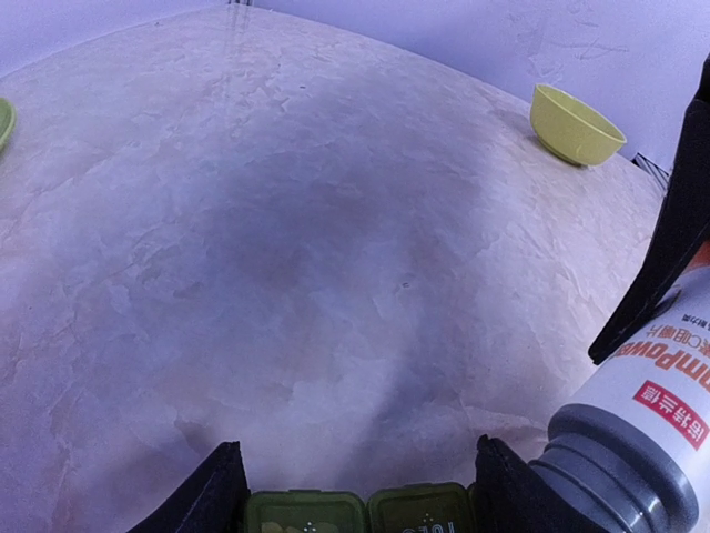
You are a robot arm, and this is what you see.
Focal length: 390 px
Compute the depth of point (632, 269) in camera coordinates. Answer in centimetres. 24.6 centimetres
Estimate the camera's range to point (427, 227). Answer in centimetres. 20.7 centimetres
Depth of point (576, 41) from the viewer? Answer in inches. 18.2 inches
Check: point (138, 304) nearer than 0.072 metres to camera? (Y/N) N
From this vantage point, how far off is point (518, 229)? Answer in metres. 0.232 metres
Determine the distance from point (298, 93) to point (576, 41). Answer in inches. 18.3 inches
